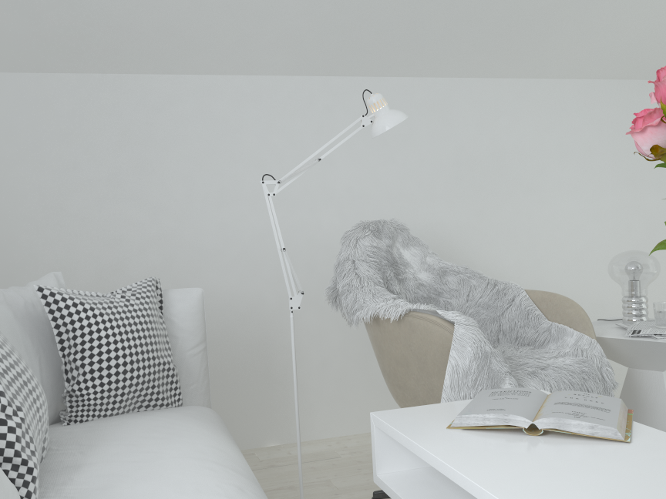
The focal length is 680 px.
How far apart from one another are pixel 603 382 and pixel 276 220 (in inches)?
45.7

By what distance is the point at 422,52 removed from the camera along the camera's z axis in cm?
306

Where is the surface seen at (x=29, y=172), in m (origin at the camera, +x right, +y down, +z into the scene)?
(-1.21, -0.31, 2.70)

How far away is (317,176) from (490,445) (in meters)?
1.94

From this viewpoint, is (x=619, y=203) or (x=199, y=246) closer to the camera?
(x=199, y=246)

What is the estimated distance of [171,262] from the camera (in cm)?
286

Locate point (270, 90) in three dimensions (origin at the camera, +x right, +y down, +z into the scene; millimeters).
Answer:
(-274, -693, 2982)

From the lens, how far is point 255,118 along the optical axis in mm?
2964

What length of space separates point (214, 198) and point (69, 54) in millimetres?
796

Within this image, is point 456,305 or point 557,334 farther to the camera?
point 456,305

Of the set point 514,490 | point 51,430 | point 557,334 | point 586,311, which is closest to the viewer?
point 514,490

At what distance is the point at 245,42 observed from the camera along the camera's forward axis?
2.79m

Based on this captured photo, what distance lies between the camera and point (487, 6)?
290 cm

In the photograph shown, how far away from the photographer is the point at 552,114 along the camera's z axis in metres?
3.40

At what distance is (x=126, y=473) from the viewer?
135 cm

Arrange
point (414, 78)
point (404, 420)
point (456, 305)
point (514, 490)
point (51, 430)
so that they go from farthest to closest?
point (414, 78) > point (456, 305) > point (51, 430) > point (404, 420) > point (514, 490)

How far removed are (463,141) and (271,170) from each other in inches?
37.1

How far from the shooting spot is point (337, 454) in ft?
9.31

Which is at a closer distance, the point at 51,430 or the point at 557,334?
the point at 51,430

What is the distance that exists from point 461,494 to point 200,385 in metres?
1.06

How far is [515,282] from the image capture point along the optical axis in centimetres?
335

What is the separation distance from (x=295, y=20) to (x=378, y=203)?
0.88 m

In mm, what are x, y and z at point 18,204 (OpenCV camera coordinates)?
(-1246, -179, 2685)
